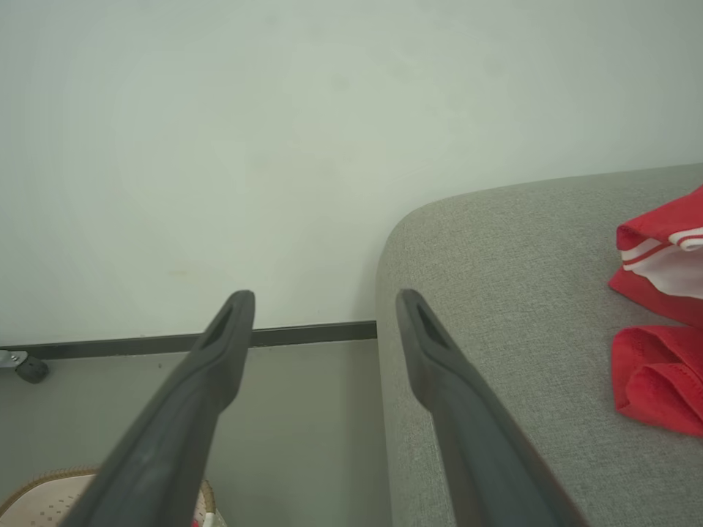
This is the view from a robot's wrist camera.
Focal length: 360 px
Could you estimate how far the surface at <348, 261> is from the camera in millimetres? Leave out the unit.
590
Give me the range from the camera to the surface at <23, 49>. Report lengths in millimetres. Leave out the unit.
418
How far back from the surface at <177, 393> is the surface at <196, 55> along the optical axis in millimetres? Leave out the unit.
349
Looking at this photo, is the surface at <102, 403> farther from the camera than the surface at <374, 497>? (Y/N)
Y.
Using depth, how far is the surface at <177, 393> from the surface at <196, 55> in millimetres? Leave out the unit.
460
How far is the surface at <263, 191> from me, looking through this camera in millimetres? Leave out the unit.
521
